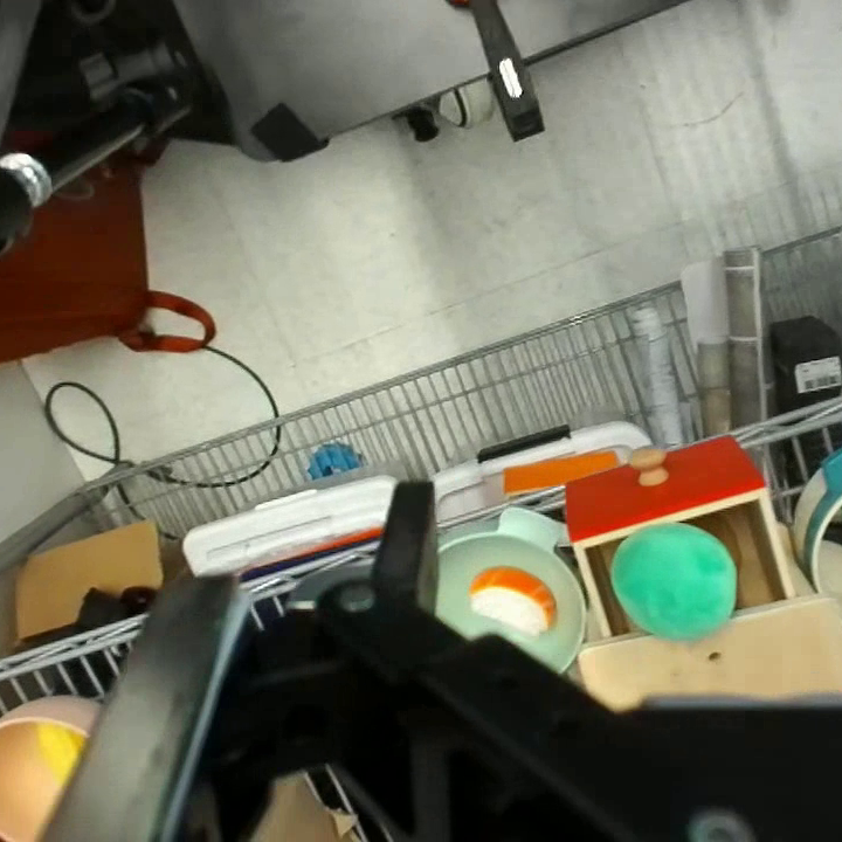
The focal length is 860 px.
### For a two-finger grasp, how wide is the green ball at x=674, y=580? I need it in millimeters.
67 mm

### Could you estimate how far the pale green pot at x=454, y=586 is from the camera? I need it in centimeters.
56.9 cm

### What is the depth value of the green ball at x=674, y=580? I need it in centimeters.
44.3 cm

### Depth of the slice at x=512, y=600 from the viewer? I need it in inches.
22.4 in

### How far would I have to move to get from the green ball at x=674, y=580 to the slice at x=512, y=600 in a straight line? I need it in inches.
6.2 in

